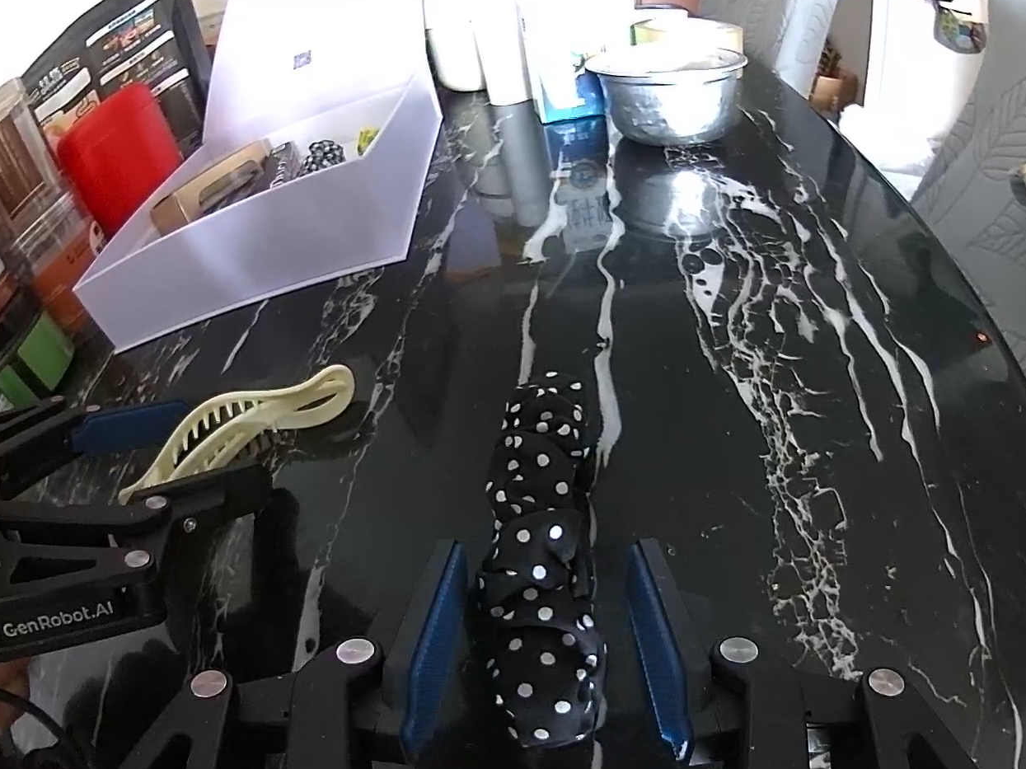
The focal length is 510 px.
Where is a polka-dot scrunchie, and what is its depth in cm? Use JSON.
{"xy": [541, 643], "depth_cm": 9.7}
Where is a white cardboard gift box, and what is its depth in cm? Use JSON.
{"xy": [320, 44], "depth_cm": 32.3}
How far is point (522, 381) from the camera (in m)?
0.175
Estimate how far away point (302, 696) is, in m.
0.062
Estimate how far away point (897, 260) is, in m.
0.190
